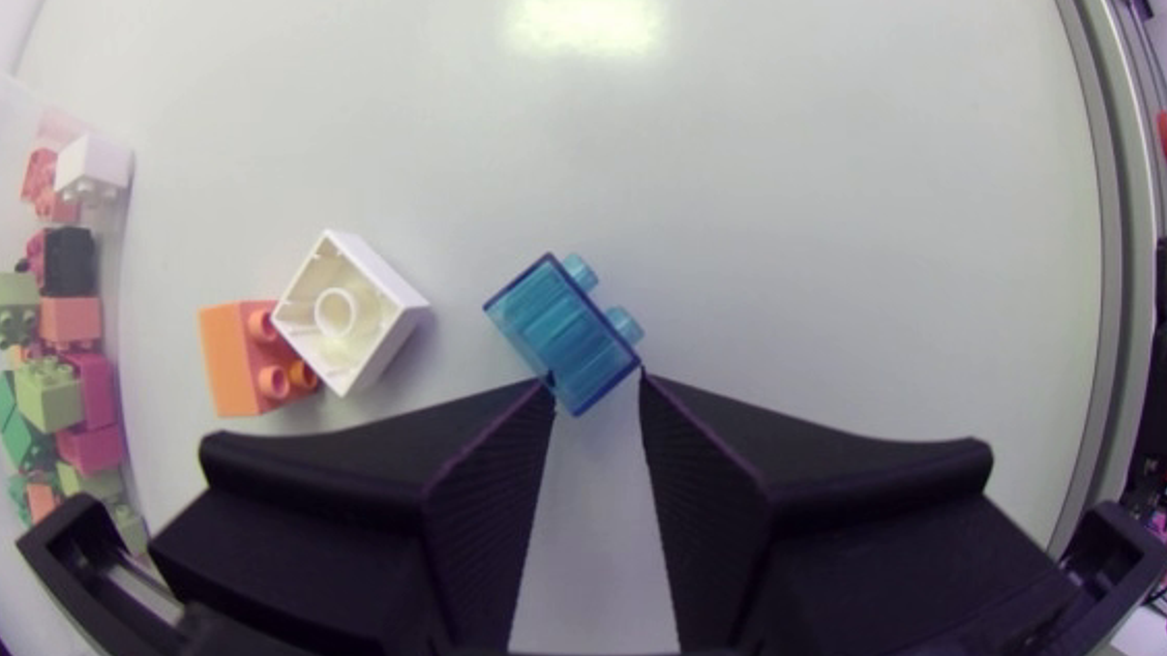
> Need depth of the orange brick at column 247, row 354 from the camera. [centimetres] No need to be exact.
10cm
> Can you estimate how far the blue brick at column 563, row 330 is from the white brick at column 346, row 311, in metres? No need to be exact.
0.06m
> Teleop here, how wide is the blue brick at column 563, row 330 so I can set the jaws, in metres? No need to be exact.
0.02m
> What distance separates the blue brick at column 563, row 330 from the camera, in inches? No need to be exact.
4in
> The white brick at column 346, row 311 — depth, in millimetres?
111mm
